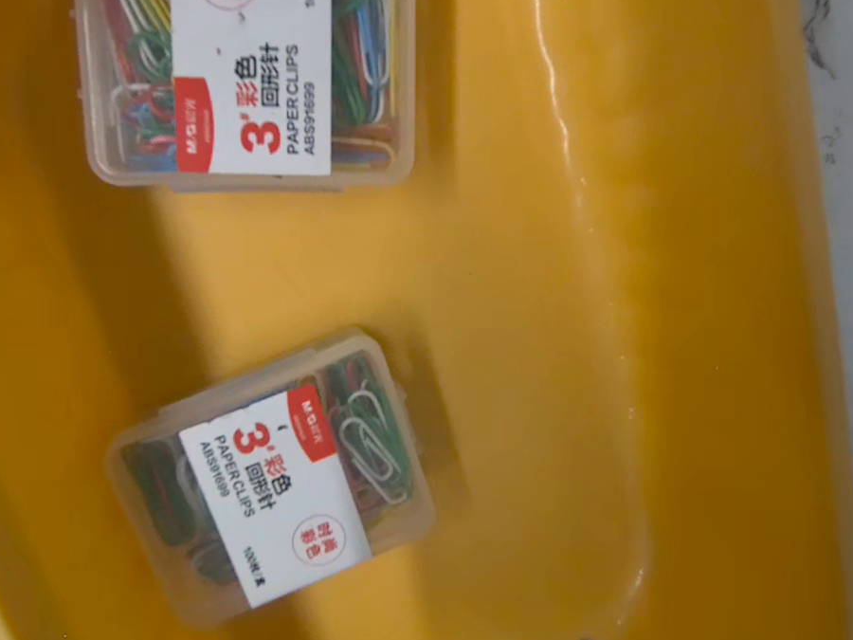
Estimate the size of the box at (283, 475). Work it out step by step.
Real size ≈ 6.9 cm
Edges: (139, 537), (409, 422)
Size in the image = √((409 - 139)² + (537 - 422)²) = 293 px
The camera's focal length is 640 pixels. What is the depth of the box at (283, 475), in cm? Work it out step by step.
Depth = focal length · real size / size in the image = 640 · 6.9 / 293 = 15.1 cm
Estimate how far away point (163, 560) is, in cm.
15.5
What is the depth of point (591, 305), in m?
0.183
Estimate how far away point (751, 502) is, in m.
0.157
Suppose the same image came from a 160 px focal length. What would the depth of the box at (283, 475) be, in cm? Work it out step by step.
Depth = focal length · real size / size in the image = 160 · 6.9 / 293 = 3.8 cm
